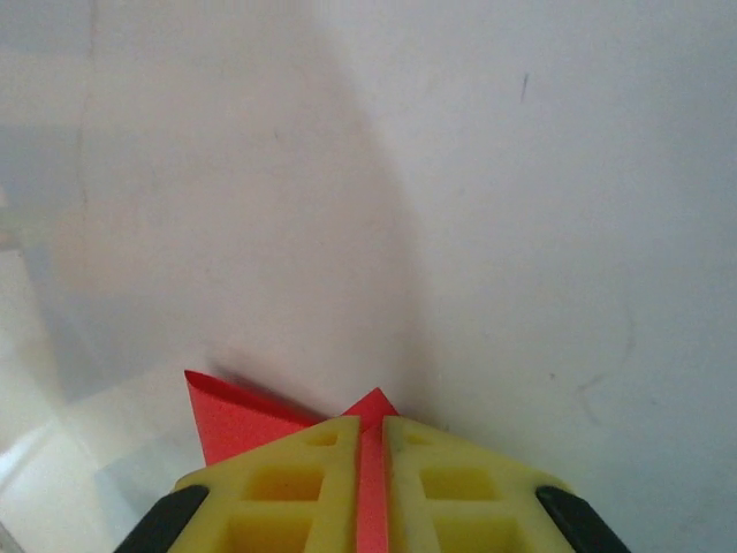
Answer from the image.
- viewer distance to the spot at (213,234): 5in.
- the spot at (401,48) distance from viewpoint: 3in.
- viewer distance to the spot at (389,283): 4in.
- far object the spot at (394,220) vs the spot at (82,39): The spot at (82,39).
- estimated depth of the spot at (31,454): 14in.
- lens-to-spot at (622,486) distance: 3in.
